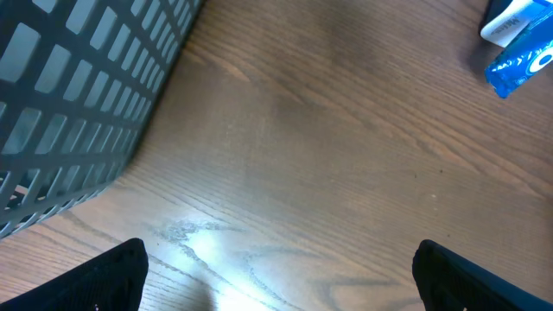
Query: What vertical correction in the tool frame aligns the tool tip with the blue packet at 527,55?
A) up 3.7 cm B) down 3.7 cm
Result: A
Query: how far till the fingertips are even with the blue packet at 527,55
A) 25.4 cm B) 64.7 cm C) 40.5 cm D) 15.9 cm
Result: A
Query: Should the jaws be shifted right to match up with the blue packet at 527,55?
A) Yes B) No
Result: A
